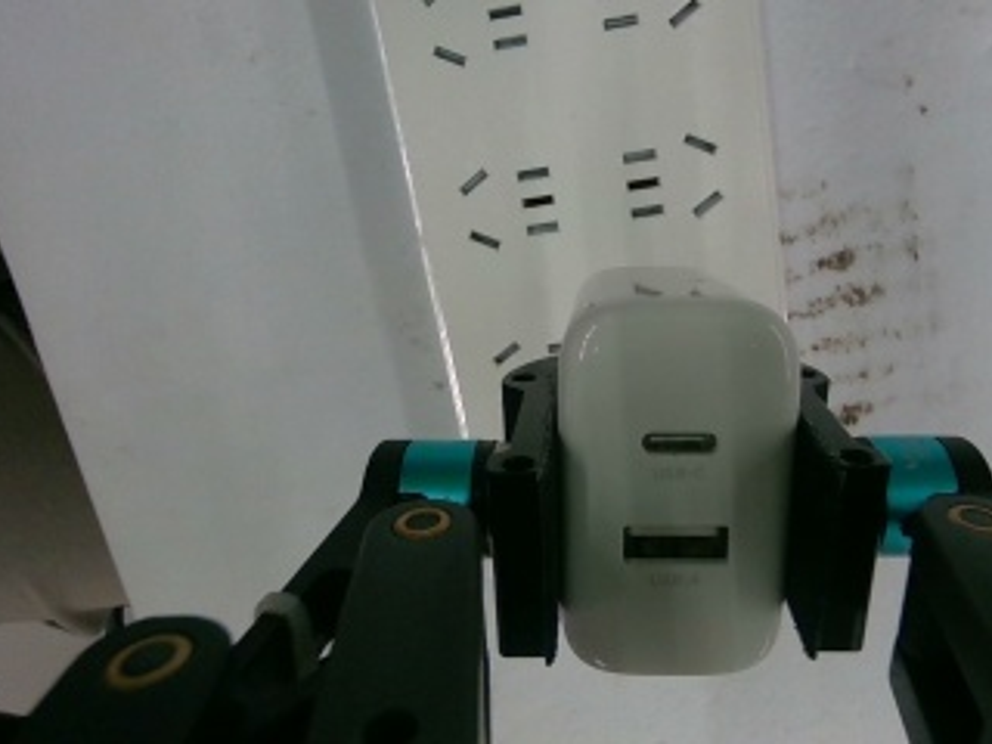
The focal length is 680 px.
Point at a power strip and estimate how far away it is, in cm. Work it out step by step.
Pixel: (581, 106)
Edges: (420, 221), (770, 151)
Span in pixels = √((770 - 420)² + (221 - 151)²) = 357 px
Physical span ≈ 8.4 cm
Distance = focal length × physical span / span in pixels = 680 × 8.4 / 357 = 16.0 cm
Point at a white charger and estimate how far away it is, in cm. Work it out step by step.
Pixel: (677, 364)
Edges: (565, 471), (788, 471)
Span in pixels = 788 - 565 = 223 px
Physical span ≈ 2.9 cm
Distance = focal length × physical span / span in pixels = 680 × 2.9 / 223 = 8.8 cm
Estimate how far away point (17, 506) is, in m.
0.345
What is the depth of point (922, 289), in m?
0.189
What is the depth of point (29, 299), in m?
0.200
